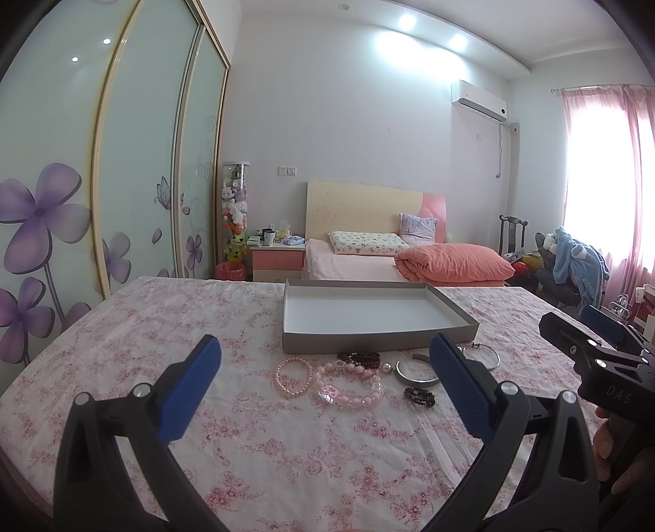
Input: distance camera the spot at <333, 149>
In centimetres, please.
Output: 225.6
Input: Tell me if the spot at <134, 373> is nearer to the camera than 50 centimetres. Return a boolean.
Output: True
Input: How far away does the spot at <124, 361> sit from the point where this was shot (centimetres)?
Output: 24.9
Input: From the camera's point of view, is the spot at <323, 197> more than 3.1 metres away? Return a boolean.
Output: False
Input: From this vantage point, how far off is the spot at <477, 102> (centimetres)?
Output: 207.8
